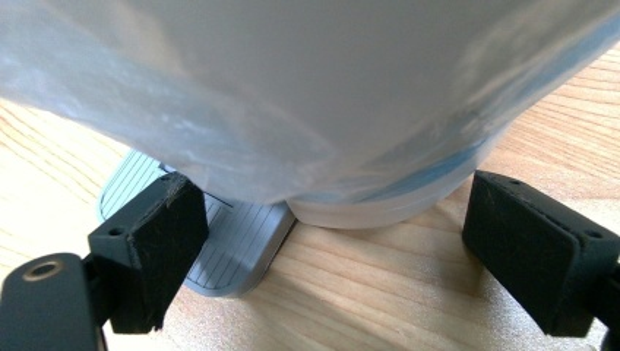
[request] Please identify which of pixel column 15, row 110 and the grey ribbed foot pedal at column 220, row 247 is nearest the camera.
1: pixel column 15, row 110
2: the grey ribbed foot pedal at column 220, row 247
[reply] 2
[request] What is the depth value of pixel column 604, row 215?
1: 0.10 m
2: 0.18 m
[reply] 1
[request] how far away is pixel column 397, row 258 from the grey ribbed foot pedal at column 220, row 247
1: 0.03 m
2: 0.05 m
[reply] 2
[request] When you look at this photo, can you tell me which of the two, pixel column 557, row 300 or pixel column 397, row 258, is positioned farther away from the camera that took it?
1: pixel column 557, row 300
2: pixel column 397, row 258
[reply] 2
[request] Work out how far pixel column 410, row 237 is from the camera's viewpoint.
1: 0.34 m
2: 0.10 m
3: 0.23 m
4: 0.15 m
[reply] 2
